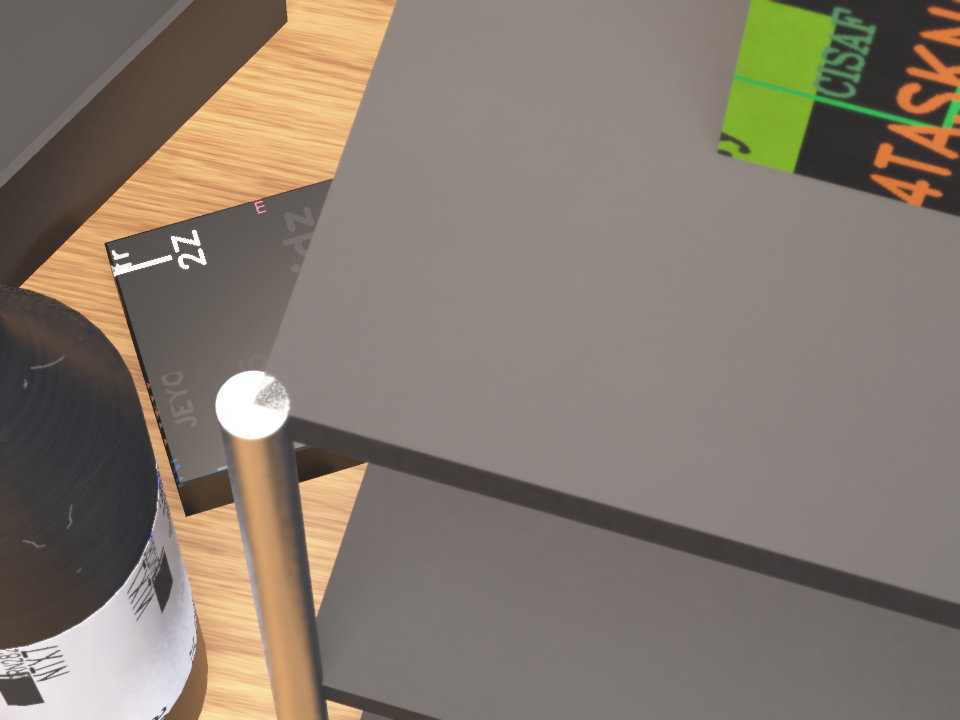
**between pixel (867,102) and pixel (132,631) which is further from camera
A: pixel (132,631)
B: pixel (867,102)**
A

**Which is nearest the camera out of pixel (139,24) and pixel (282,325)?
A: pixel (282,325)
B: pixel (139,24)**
A

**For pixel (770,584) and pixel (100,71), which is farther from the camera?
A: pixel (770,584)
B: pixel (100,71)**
B

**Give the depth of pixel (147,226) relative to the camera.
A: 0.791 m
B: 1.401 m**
A

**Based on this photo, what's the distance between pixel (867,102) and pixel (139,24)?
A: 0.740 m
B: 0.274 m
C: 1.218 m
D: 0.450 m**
D

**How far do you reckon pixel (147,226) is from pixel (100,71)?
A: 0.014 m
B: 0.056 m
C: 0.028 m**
B

